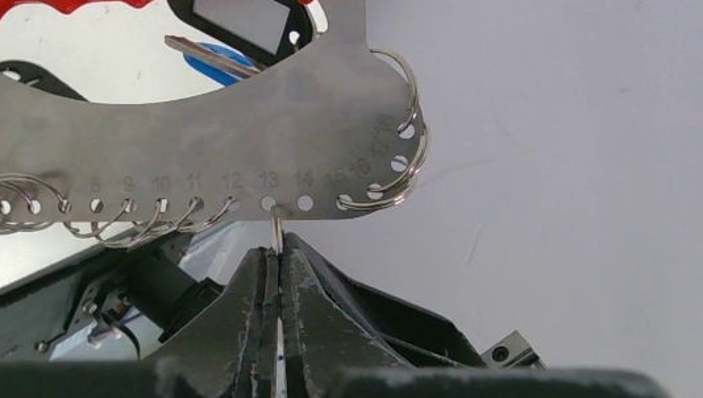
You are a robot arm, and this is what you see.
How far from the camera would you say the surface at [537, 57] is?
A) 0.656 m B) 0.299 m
A) 0.656 m
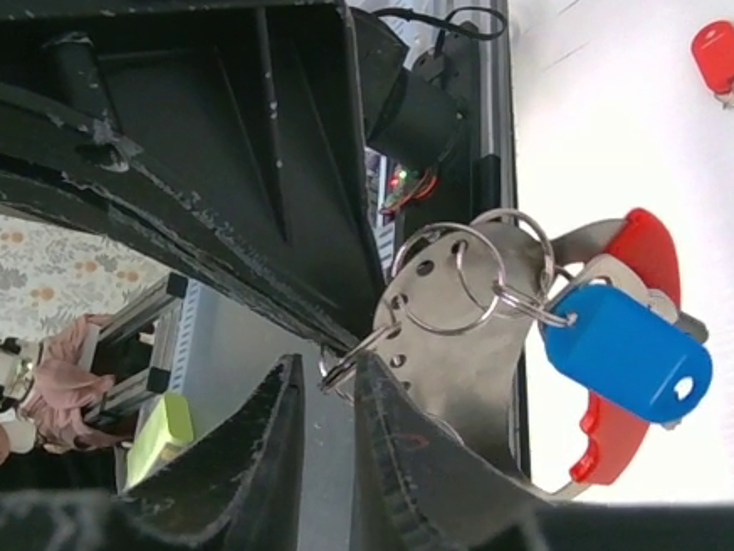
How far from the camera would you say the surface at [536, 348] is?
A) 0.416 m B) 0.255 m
A) 0.416 m
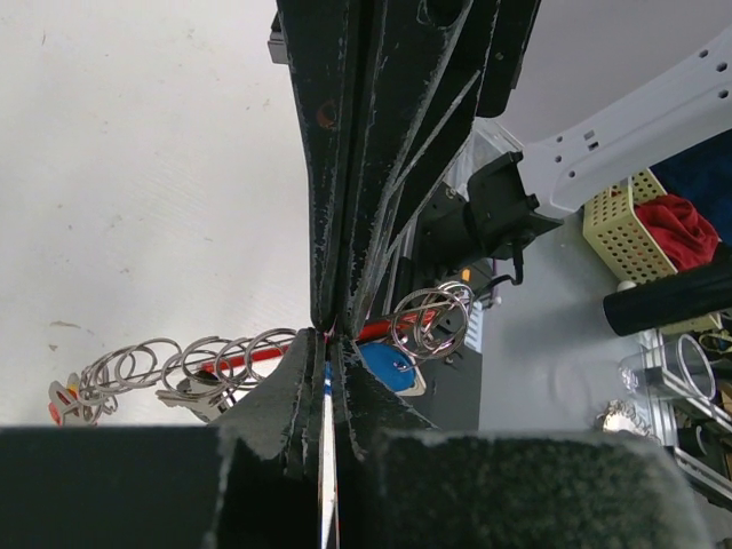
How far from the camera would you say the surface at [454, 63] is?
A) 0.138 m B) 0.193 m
A) 0.138 m
